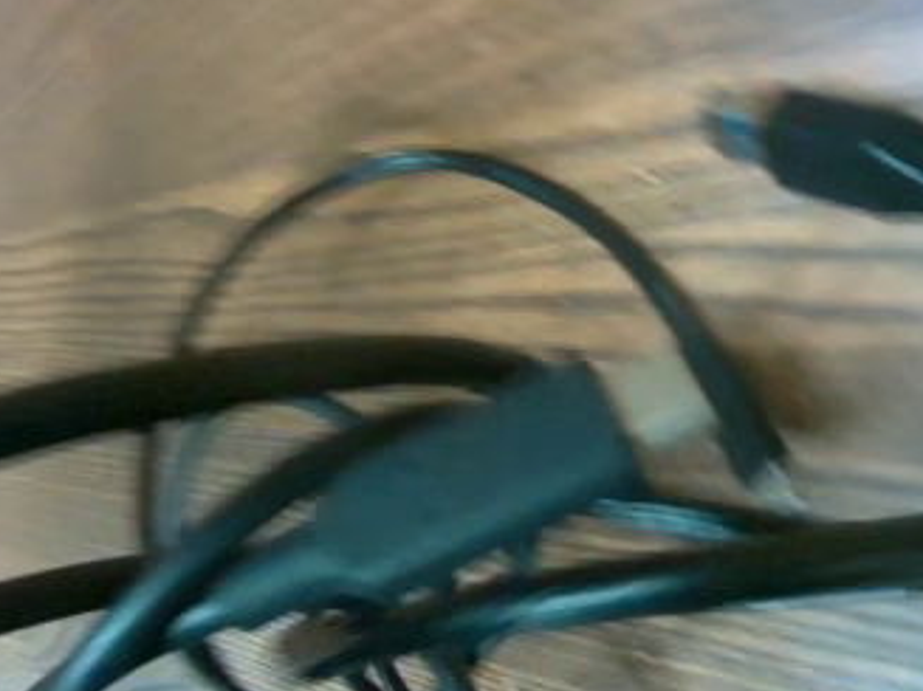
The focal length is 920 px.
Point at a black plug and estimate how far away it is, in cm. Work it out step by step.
Pixel: (851, 153)
Edges: (847, 203), (869, 104)
Size in pixels = √((869 − 847)² + (203 − 104)²) = 101 px
Actual size ≈ 1.5 cm
Depth = focal length × actual size ÷ size in pixels = 920 × 1.5 ÷ 101 = 13.7 cm
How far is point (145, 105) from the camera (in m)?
0.274
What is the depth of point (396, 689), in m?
0.255
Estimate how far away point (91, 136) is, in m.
0.299
